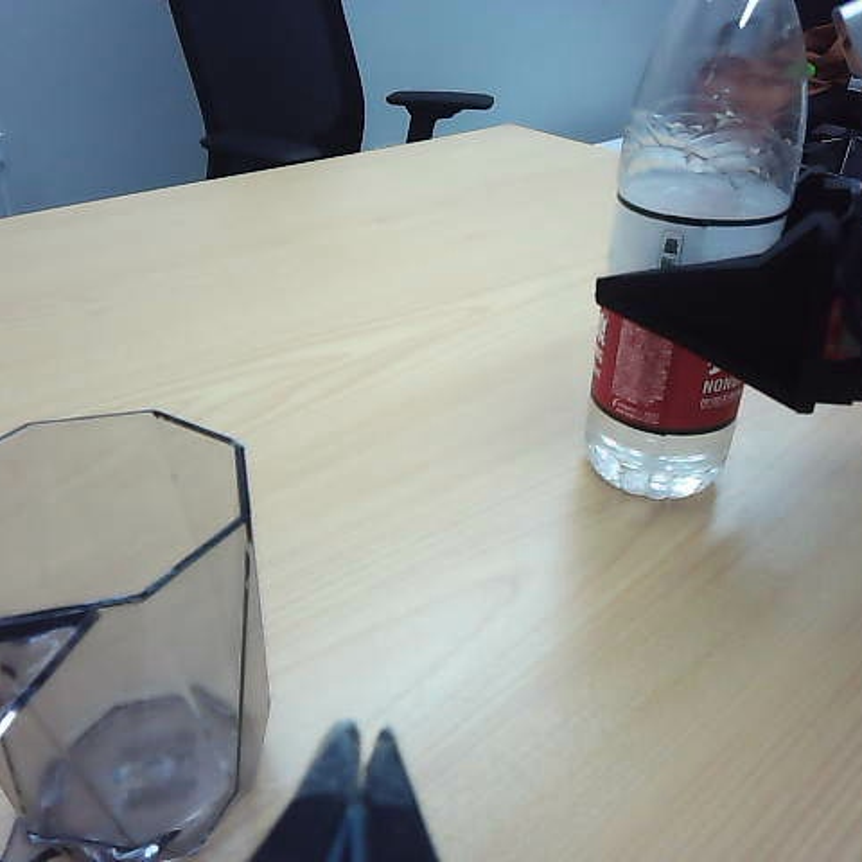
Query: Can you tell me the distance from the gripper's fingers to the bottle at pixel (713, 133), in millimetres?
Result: 259
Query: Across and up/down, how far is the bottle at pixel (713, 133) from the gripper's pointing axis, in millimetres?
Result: 101 right and 32 up
